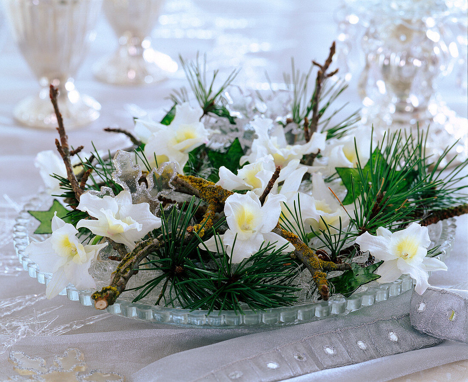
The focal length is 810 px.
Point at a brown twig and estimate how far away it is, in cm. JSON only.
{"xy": [64, 145], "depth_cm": 63.7}
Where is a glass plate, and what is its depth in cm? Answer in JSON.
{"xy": [223, 317], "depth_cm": 53.8}
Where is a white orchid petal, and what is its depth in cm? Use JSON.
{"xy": [375, 246], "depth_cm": 55.3}
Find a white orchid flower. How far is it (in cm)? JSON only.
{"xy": [402, 254], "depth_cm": 54.9}
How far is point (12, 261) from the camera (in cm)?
71.3
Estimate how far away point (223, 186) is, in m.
0.60
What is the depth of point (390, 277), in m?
0.55
